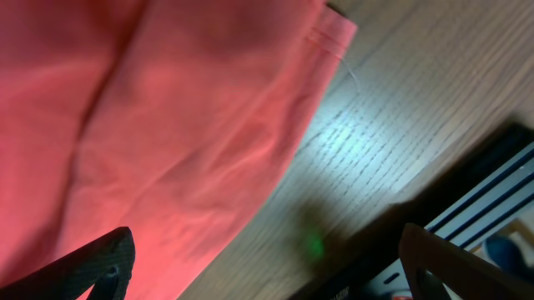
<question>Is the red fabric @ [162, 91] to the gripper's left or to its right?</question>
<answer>Left</answer>
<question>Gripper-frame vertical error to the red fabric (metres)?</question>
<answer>Up 0.036 metres</answer>
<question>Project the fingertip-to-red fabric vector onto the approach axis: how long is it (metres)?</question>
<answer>About 0.085 metres</answer>
